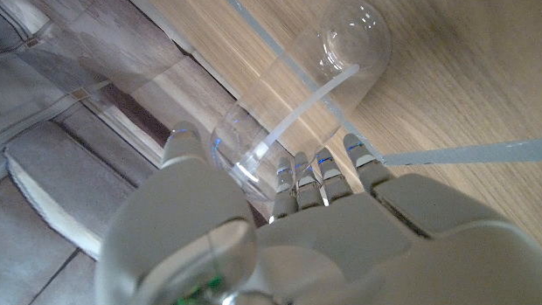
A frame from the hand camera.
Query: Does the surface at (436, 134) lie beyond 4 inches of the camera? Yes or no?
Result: yes
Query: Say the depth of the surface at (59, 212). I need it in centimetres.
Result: 32.4 centimetres
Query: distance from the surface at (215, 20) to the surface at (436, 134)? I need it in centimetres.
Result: 31.9 centimetres
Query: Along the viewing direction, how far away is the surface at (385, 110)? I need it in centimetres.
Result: 19.3 centimetres
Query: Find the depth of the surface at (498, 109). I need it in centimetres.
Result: 12.5 centimetres
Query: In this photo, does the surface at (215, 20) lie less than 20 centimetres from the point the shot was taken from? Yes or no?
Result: no
